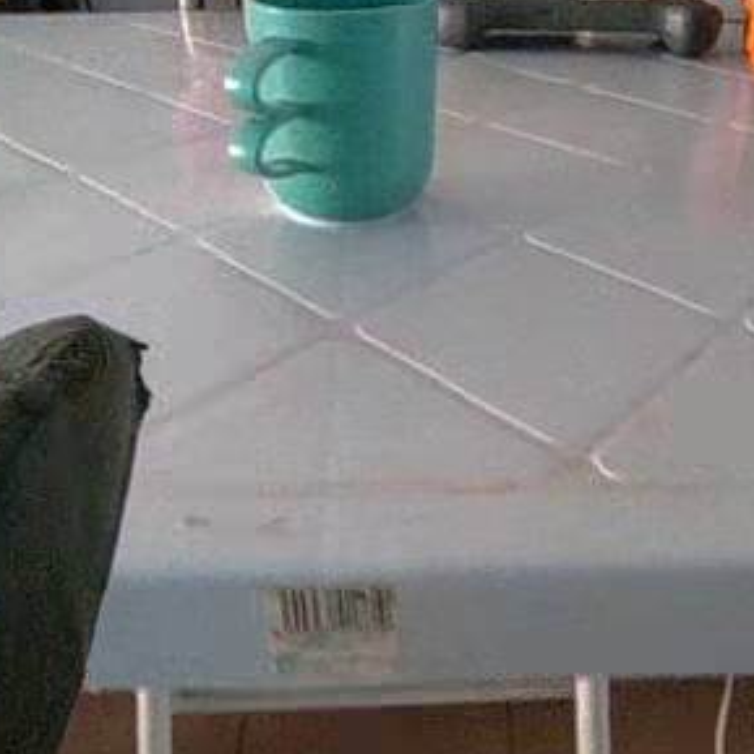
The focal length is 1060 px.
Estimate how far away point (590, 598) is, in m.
0.26
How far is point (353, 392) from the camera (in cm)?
33.2
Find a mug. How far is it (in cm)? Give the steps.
Position in the image: (343, 95)
Opposite edges: (228, 93), (437, 93)
Apparent size = 437 - 228 = 209 px
True size ≈ 8.8 cm
Distance = focal length · true size / apparent size = 1060 · 8.8 / 209 = 44.6 cm
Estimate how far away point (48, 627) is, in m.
0.08
